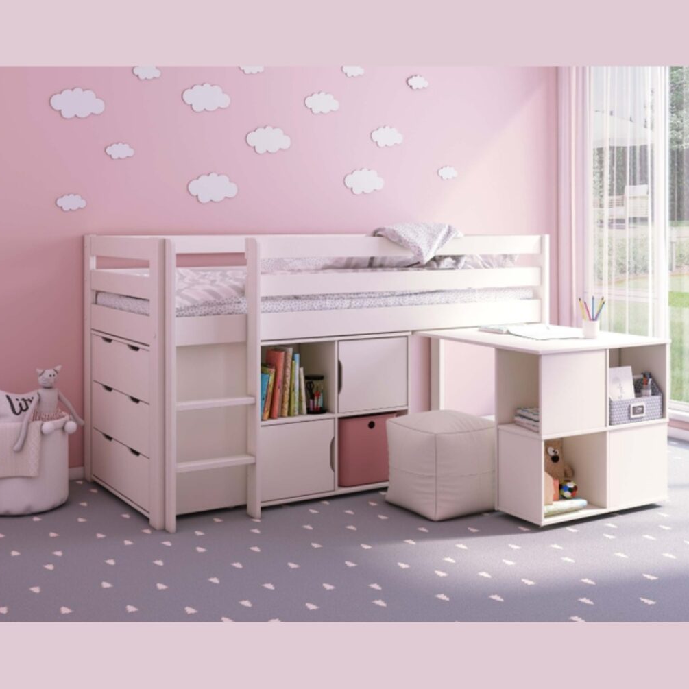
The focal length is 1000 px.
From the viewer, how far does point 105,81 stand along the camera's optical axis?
3956 millimetres

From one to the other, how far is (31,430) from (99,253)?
749 millimetres

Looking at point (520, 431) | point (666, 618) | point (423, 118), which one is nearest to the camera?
point (666, 618)

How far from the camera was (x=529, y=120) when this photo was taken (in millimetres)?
5084

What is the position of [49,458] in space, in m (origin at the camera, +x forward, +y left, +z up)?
(3.57, 1.06, -0.41)

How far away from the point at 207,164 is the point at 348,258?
0.79 meters

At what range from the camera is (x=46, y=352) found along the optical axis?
3.95 metres

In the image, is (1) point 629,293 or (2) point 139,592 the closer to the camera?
(2) point 139,592

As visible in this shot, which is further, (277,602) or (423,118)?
(423,118)

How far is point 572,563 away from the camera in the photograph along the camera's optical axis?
3.02 meters

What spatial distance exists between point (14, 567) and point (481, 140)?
3.08m

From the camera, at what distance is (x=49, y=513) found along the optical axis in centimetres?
358

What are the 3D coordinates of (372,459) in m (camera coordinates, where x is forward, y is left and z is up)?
(3.92, -0.11, -0.45)

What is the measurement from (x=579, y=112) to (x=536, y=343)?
203 centimetres

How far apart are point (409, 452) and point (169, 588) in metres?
1.08

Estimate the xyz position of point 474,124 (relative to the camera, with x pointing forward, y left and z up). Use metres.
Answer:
(4.92, -0.64, 1.09)

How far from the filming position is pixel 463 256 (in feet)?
13.7

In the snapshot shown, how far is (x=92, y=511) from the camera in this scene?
142 inches

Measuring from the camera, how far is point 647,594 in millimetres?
2740

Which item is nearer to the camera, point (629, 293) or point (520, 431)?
point (520, 431)

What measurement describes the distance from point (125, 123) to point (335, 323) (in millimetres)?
1199

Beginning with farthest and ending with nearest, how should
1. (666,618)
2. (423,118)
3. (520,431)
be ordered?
(423,118), (520,431), (666,618)

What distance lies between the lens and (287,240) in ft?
11.7
